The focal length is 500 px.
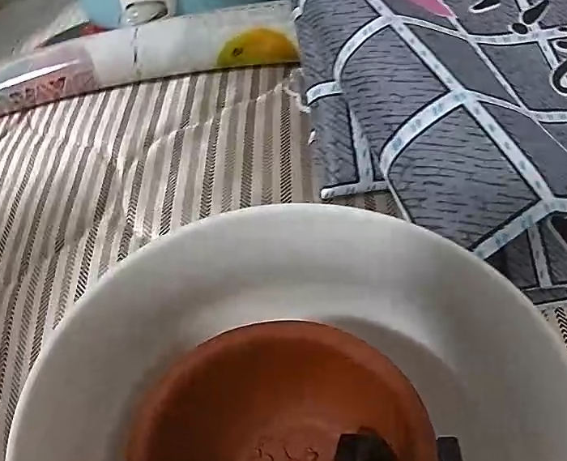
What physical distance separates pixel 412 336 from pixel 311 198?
0.303 ft

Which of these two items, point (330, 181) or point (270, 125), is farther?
point (270, 125)

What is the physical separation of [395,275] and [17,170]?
200mm

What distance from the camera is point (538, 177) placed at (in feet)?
0.38

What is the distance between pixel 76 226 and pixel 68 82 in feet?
0.29

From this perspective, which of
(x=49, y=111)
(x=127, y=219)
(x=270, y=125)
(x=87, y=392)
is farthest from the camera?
(x=49, y=111)

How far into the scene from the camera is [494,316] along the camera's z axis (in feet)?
0.33

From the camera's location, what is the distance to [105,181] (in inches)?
8.30

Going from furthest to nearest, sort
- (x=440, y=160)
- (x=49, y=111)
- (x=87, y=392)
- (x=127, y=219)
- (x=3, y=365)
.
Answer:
1. (x=49, y=111)
2. (x=127, y=219)
3. (x=3, y=365)
4. (x=440, y=160)
5. (x=87, y=392)

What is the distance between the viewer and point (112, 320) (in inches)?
4.21

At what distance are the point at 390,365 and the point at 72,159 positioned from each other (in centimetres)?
18.4

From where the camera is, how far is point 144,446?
0.10 m

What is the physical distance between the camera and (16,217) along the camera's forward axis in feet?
0.67

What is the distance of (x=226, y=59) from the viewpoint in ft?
0.78

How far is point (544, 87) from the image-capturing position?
173 millimetres

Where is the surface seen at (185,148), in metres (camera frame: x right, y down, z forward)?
(-0.044, -0.037, 0.217)

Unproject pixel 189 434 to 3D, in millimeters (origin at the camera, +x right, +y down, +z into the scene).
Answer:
(-24, 47, 110)

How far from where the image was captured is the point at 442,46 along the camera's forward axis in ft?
0.51

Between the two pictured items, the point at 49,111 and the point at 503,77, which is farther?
the point at 49,111

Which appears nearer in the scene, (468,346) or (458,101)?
(468,346)

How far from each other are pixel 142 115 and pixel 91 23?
111 millimetres

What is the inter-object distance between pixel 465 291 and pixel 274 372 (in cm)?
4.8

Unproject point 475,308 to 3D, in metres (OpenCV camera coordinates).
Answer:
(0.042, 0.017, 0.103)
